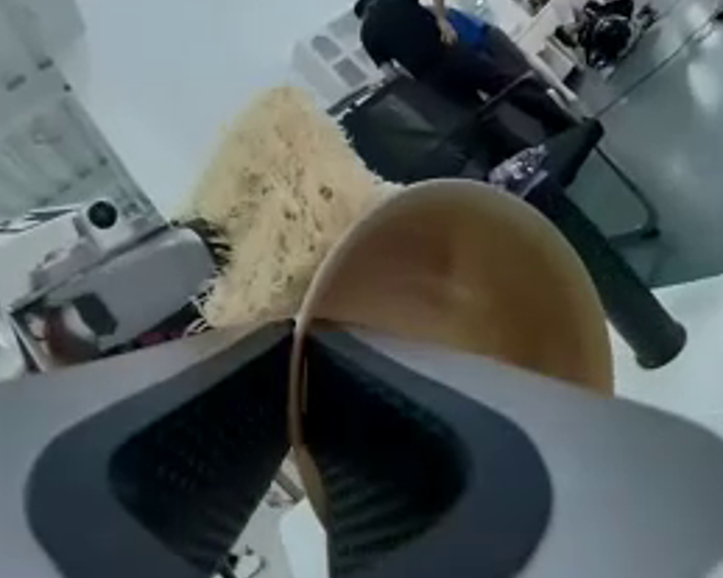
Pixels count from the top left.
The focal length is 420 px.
Input: Pixel <121, 230> is how far from the camera?
1. 11 cm
2. 22 cm
3. 5 cm
4. 46 cm
Output: 2.
Input: So how far away from us is the bowl @ <484, 291> in this picture?
1. 16 cm
2. 11 cm
Output: 1.
Input: Pixel <1, 104> is how far from the camera?
1. 200 cm
2. 98 cm
Output: 1.
Input: Give the depth of pixel <333, 37> relative to the camera.
1. 138 cm
2. 202 cm
3. 433 cm
4. 296 cm
Output: 4.
